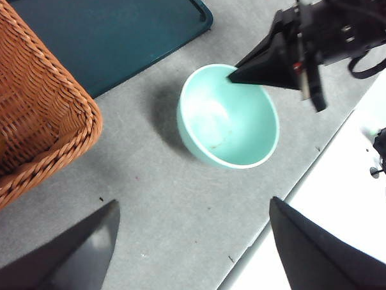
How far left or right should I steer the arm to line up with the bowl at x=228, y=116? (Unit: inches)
Something like 1.6 in right.

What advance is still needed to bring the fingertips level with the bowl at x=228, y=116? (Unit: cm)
Roughly 26.0 cm.

